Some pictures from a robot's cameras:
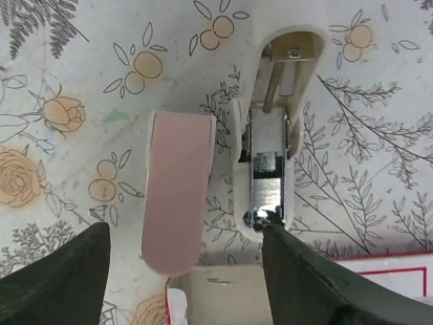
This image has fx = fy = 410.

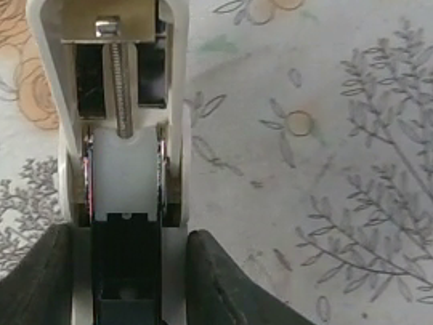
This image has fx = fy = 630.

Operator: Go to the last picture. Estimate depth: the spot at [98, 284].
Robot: About 13.3 cm.
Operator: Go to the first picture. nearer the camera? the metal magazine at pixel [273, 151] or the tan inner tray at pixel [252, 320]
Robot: The metal magazine.
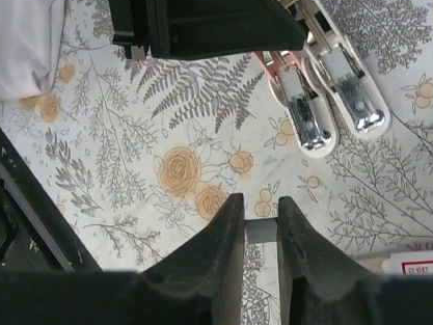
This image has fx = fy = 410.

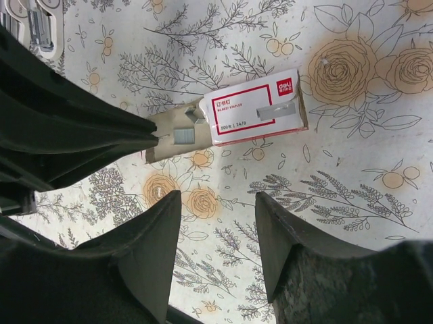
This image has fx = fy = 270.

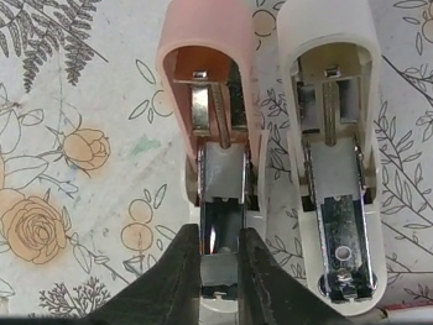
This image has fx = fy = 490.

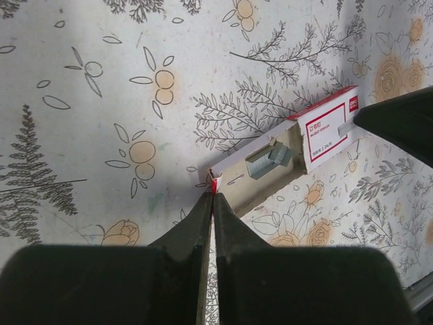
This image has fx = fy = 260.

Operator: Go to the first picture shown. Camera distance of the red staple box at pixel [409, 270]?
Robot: About 19.2 cm.
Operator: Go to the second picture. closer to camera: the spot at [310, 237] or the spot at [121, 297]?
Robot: The spot at [121, 297].
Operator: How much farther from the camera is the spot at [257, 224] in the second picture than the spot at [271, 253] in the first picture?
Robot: 6.6 cm.
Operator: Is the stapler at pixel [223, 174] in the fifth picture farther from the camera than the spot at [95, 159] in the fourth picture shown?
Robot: No.
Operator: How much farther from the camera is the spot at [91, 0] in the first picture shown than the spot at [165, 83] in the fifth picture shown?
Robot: 6.0 cm.
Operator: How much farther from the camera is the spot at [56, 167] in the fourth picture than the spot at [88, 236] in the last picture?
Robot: 3.3 cm.
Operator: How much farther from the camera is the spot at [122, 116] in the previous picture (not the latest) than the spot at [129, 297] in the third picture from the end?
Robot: 11.7 cm.
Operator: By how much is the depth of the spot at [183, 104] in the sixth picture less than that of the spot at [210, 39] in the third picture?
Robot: 9.4 cm.
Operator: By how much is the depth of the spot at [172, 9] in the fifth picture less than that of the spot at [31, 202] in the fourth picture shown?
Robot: 5.3 cm.
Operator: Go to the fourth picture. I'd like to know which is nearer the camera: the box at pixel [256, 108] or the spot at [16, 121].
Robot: The spot at [16, 121].
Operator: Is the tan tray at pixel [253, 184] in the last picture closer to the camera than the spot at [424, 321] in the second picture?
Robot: Yes.
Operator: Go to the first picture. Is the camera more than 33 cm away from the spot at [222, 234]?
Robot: No.
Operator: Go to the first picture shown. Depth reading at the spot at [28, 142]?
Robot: About 18.3 cm.
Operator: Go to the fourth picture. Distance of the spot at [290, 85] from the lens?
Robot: About 17.1 cm.
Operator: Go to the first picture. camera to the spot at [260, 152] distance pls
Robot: About 17.3 cm.
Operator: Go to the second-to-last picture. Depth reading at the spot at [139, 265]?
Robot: About 18.5 cm.
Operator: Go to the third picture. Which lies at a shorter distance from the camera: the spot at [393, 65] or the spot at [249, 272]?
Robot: The spot at [393, 65].
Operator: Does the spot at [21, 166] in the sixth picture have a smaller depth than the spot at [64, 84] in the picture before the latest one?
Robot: Yes.
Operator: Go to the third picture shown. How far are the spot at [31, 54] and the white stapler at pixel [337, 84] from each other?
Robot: About 32.4 cm.
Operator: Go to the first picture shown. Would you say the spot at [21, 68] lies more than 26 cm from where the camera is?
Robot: No.
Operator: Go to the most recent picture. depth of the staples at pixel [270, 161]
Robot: About 16.3 cm.
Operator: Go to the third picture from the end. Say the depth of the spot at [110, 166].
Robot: About 25.9 cm.
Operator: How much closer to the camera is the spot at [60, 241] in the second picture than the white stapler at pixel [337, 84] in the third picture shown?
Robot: 12.2 cm.
